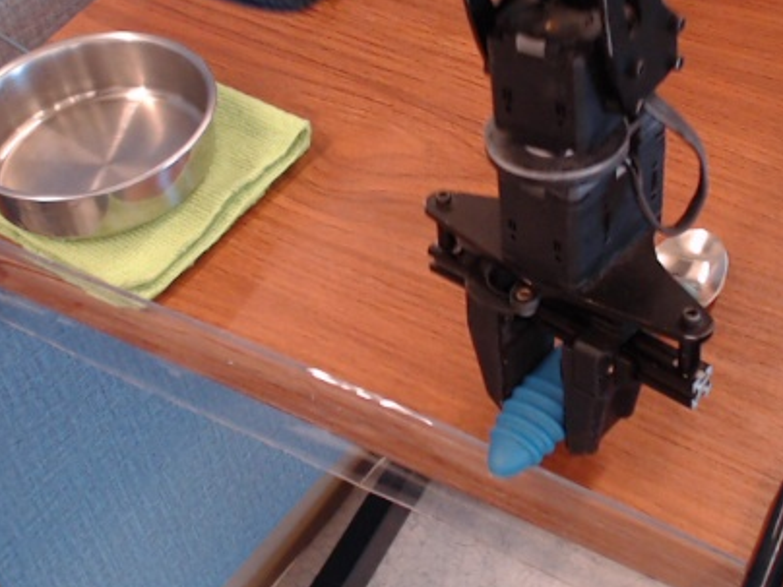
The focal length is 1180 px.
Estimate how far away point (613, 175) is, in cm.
32.4
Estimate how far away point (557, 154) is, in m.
0.31
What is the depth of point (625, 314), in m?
0.33
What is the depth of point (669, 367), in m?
0.33
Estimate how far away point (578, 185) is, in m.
0.31
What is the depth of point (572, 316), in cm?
35.0
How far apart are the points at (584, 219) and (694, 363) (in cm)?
5.2
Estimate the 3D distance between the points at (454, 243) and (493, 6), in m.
0.10
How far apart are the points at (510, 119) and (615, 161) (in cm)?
3.0
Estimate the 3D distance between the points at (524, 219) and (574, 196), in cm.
2.3
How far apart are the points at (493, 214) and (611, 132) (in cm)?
6.1
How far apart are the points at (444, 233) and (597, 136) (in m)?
0.09
